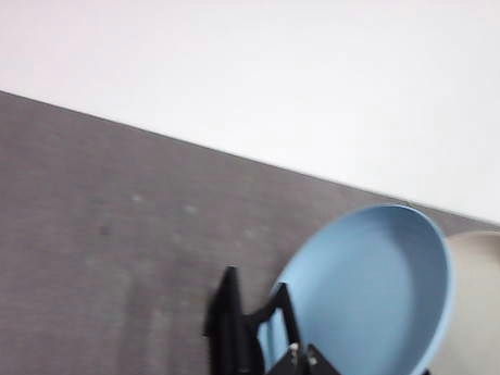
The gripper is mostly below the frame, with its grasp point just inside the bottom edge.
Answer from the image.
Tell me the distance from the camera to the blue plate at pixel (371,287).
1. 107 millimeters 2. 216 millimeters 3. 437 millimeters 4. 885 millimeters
3

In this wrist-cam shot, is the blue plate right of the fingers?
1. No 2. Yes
2

